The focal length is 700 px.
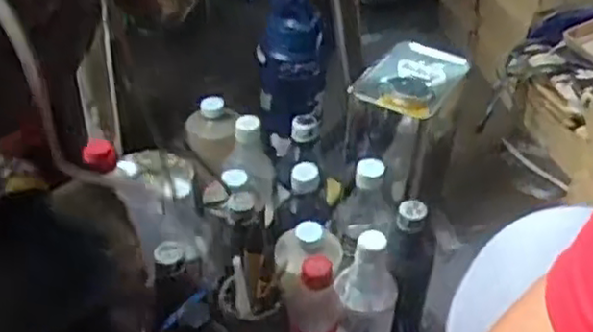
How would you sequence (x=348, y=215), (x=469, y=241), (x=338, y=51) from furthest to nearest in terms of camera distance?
1. (x=338, y=51)
2. (x=469, y=241)
3. (x=348, y=215)

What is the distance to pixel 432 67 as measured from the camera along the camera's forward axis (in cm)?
90.0

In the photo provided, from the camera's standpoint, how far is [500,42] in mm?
1231

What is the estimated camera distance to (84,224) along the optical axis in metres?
0.473

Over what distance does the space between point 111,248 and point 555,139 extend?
0.732m

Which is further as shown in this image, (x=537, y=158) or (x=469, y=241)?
(x=537, y=158)

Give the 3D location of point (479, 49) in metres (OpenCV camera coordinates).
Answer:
(0.323, -0.206, 1.229)

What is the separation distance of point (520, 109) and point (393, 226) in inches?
18.28

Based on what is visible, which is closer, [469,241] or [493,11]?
[469,241]

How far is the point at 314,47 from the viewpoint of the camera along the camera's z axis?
0.909 meters

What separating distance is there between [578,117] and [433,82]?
0.721 ft

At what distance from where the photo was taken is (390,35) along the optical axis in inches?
53.72

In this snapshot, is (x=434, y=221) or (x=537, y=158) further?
(x=537, y=158)

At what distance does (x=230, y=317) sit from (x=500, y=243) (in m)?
0.351

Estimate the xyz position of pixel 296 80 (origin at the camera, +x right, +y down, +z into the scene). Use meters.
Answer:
(0.000, -0.112, 0.916)

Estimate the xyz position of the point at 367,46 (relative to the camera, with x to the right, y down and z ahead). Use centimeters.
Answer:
(13.8, -23.3, 136.3)

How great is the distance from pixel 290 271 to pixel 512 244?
1.190 ft

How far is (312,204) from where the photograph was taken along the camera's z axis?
81.2 cm

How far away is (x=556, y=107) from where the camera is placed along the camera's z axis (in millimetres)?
987

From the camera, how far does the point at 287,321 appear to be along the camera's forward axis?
2.343 ft

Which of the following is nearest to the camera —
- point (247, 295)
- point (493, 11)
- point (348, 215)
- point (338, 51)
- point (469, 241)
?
point (247, 295)

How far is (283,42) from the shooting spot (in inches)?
34.17

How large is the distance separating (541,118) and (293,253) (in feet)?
1.877
